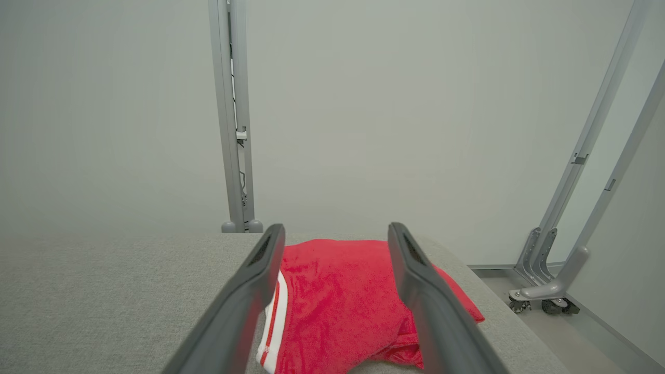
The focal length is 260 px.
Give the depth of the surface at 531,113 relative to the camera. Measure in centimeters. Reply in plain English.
Close to 73 centimetres.
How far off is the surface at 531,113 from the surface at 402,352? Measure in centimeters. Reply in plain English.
Around 82 centimetres.
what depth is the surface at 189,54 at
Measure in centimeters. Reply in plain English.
Roughly 57 centimetres.
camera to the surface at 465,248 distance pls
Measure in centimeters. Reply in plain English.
90 centimetres from the camera.
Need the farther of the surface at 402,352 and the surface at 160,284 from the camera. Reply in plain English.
The surface at 160,284 is the farther one.
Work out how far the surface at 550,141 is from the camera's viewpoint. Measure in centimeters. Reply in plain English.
Depth: 77 centimetres.
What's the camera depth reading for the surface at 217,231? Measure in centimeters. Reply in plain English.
The surface at 217,231 sits about 74 centimetres away.
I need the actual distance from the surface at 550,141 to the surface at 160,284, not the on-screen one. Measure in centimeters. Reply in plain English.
Roughly 104 centimetres in a straight line.
